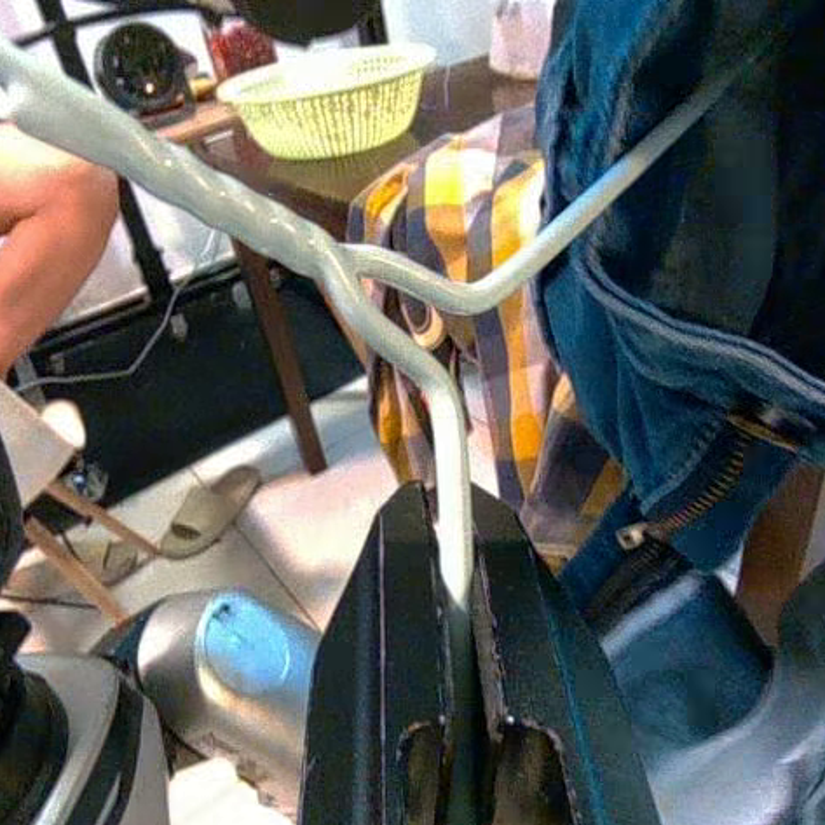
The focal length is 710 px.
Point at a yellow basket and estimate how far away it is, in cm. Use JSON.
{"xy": [335, 103], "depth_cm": 83.6}
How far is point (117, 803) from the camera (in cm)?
27.2
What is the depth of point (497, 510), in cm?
9.2
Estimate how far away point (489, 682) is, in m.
0.069
